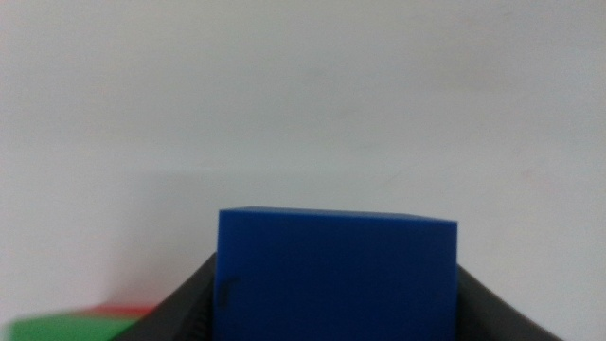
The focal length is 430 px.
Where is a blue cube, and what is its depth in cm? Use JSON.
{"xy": [333, 275], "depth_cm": 9.5}
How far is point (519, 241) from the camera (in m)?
0.302
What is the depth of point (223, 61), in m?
0.338
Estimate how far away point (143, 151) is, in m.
0.323
